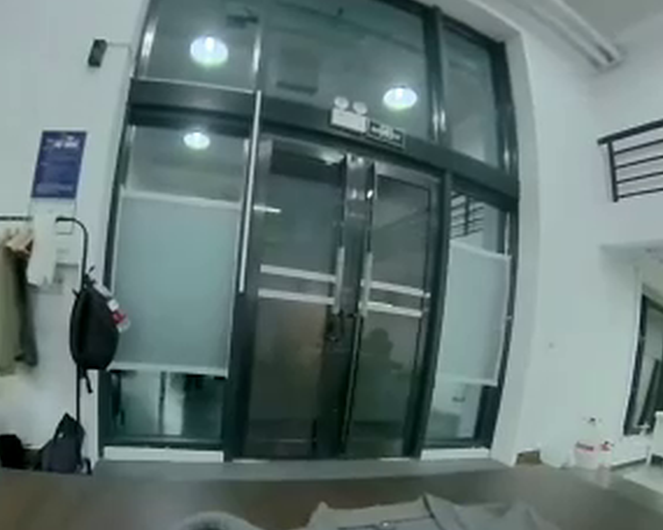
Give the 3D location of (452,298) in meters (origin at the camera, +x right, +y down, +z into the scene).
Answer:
(1.059, 0.263, 3.131)

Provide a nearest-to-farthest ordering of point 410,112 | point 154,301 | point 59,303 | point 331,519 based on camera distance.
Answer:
point 331,519 → point 59,303 → point 154,301 → point 410,112

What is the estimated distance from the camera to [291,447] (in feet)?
7.886

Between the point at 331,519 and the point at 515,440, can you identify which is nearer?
the point at 331,519

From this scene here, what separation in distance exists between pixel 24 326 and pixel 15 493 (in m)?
1.705

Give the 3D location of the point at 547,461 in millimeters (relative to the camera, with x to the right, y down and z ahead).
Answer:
(2266, 1766, 3003)

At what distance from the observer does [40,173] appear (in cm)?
173.8

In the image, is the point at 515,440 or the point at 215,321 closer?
the point at 215,321

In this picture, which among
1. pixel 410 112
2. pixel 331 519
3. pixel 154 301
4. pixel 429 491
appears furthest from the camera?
pixel 410 112

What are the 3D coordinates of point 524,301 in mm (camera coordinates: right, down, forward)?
(1798, 255, 3236)

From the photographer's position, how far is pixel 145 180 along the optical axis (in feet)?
7.576

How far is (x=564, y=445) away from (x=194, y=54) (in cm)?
487.1

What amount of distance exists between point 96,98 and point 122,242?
962mm

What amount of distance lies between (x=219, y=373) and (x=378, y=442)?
1442mm

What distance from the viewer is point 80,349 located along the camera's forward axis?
142.0 centimetres

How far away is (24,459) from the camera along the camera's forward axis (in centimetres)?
133.9

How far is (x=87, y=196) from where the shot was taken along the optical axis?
1.835 metres

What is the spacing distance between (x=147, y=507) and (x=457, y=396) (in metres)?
3.249

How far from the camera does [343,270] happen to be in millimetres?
2736

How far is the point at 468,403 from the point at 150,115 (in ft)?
11.891

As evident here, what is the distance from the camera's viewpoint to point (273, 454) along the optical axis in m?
2.324

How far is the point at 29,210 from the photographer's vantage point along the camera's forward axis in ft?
5.505

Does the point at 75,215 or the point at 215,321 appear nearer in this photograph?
the point at 75,215
